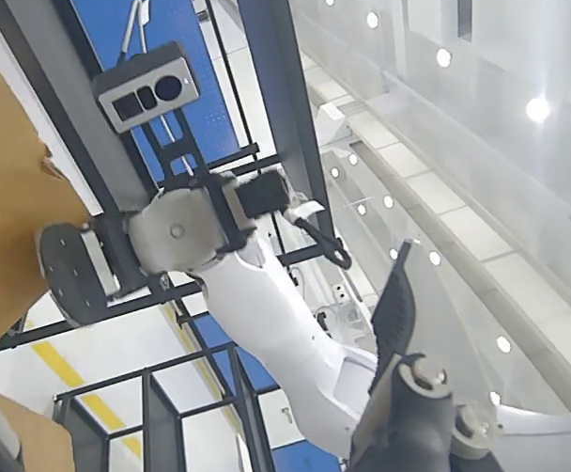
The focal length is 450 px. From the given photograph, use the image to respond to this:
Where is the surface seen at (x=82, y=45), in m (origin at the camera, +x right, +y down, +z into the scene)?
(-0.406, -0.390, 0.842)

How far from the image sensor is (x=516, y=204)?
19.488 feet

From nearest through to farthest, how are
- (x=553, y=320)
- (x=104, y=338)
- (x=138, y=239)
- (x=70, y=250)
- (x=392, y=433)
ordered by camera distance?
(x=392, y=433)
(x=70, y=250)
(x=138, y=239)
(x=104, y=338)
(x=553, y=320)

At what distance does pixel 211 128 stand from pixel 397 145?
3.965m

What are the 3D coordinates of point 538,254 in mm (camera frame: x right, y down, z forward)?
(2952, 212, 5980)

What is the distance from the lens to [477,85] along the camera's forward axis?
5.833 m

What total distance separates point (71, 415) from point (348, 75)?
589.0 cm

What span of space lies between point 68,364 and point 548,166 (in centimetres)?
561.3

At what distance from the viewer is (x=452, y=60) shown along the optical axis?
5719 mm

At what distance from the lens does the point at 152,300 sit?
858 millimetres

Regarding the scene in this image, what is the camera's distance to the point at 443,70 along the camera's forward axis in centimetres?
584.9

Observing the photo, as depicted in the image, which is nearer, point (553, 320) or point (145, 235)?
point (145, 235)

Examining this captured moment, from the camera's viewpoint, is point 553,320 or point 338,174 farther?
point 338,174

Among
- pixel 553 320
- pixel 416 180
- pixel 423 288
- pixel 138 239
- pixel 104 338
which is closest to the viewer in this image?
pixel 423 288

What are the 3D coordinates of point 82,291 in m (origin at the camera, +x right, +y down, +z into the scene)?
(-0.109, 0.030, 0.229)

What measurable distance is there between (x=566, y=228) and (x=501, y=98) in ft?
5.312

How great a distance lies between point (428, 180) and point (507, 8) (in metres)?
2.075

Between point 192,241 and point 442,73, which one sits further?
point 442,73

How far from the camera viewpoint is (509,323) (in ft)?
18.037

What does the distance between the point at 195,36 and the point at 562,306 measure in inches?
196.06

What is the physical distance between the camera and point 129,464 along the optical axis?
2.071 m

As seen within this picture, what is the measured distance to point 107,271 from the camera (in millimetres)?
252

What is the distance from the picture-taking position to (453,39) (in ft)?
18.197
